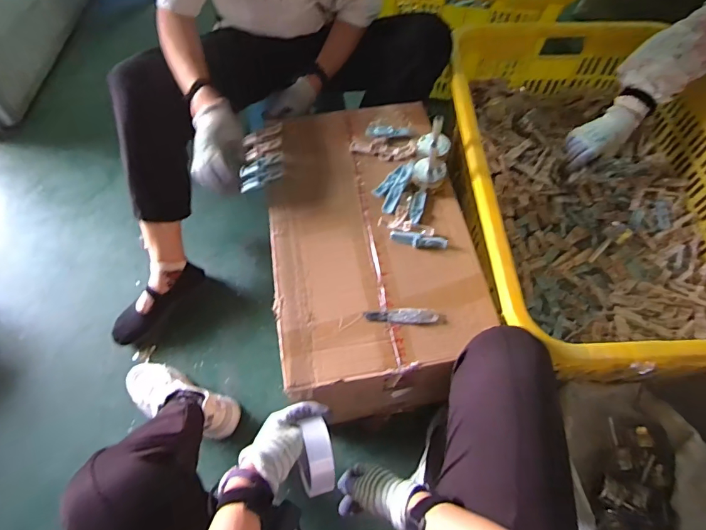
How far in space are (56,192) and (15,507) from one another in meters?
0.800

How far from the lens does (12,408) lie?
963 mm

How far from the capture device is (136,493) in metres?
0.508

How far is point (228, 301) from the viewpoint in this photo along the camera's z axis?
3.546ft

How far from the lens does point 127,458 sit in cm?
53.1

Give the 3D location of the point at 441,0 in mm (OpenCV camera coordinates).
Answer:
(237, -705, 1133)

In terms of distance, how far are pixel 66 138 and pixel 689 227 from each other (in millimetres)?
1695

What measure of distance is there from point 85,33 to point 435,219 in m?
1.529

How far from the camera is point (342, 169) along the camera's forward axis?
0.838 metres

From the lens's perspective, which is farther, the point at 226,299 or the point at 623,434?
the point at 226,299

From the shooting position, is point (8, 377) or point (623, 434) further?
point (8, 377)

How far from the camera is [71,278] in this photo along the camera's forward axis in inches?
42.99

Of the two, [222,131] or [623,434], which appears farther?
[623,434]

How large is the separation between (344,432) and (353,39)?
2.970ft

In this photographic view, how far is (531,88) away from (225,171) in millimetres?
831

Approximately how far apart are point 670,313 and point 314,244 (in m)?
0.730

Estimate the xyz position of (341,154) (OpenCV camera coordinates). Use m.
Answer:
(-0.023, -0.218, 0.846)

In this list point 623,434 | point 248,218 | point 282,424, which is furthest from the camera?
point 248,218

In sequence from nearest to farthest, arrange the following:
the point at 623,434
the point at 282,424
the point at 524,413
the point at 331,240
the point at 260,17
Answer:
the point at 524,413 < the point at 282,424 < the point at 331,240 < the point at 623,434 < the point at 260,17

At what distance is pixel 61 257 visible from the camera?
112.4 cm

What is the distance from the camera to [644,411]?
0.866 m

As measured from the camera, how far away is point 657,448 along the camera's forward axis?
833 mm

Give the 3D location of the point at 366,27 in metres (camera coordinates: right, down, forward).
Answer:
(0.032, -0.567, 1.017)
